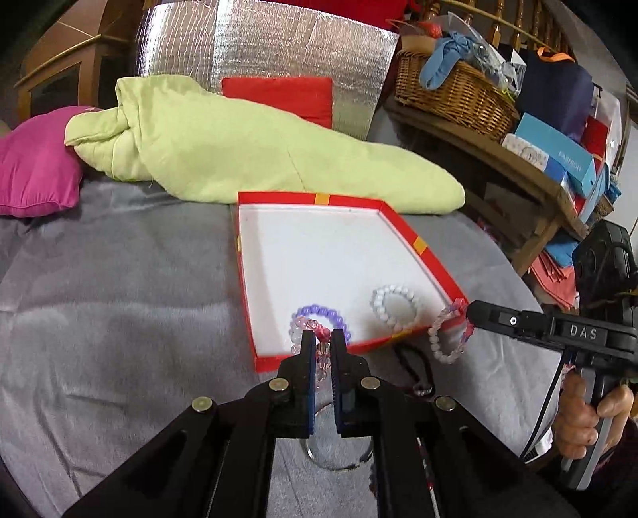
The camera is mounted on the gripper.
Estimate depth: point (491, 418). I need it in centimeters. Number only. 19.0
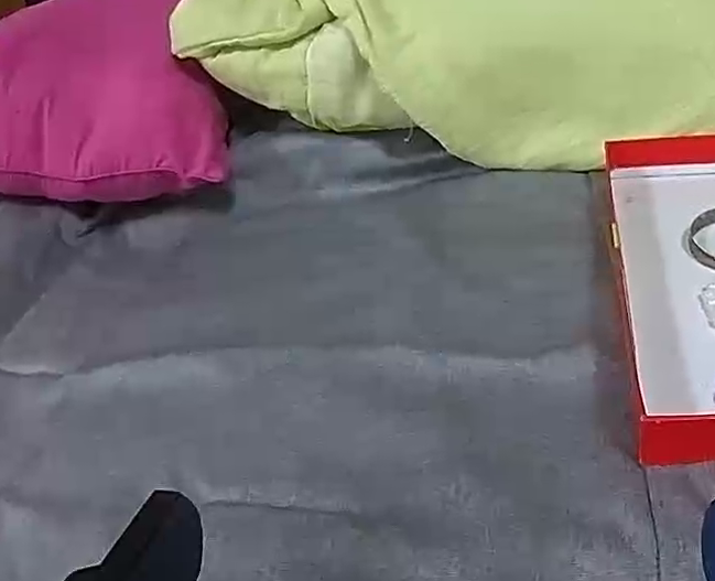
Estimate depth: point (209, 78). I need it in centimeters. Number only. 59.2
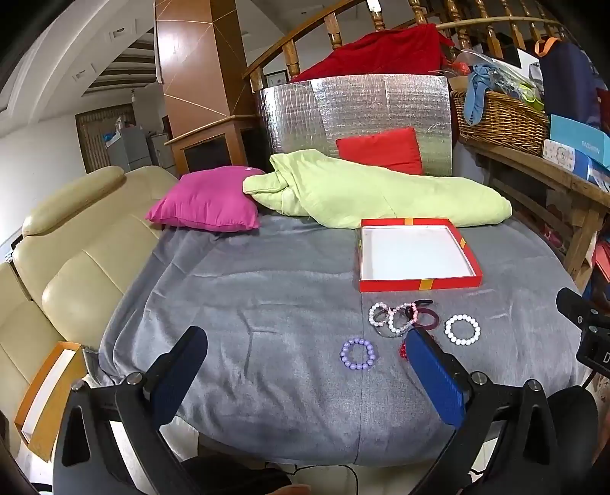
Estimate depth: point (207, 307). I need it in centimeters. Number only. 49.5
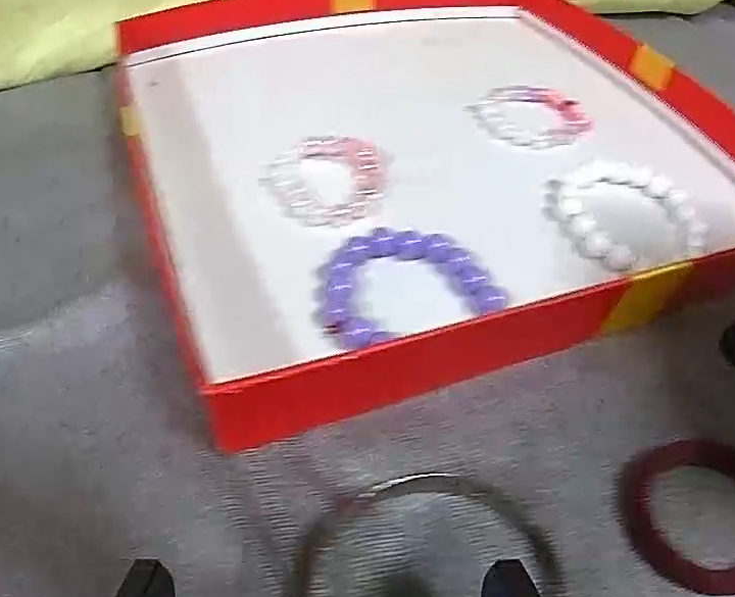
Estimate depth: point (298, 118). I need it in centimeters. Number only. 27.3
